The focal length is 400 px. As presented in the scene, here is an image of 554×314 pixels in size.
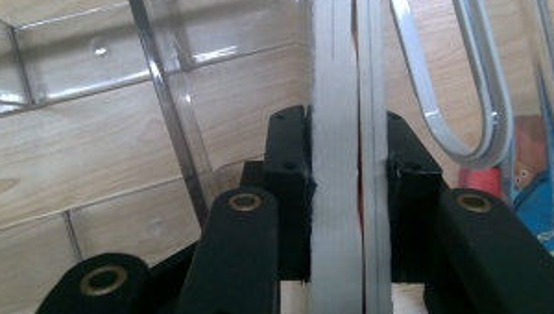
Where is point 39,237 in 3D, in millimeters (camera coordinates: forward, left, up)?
(216, 123, -42)

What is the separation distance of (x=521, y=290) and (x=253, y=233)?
3.9 centimetres

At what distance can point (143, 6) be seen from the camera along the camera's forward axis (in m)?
0.092

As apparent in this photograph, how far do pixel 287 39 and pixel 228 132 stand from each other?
62 mm

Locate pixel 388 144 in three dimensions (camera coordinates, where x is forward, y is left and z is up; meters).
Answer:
(0.087, -0.025, 0.003)

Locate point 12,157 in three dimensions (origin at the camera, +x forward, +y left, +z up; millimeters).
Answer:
(212, 137, 0)

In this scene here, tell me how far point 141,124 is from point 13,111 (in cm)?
6.4

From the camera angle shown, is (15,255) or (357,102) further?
(15,255)

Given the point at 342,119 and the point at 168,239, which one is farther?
the point at 168,239

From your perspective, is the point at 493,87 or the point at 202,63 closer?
the point at 493,87

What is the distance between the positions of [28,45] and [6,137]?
4.9cm

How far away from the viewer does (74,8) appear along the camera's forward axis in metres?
0.212

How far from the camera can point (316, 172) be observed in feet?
0.270

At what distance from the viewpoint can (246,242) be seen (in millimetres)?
64

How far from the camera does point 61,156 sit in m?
0.215

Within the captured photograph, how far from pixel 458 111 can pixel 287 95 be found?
0.105 metres

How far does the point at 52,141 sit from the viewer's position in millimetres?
214

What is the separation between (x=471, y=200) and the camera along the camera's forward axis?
0.074 metres

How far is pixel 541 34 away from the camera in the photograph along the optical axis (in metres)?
0.083

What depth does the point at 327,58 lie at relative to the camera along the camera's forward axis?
0.282ft

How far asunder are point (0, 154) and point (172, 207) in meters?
0.091
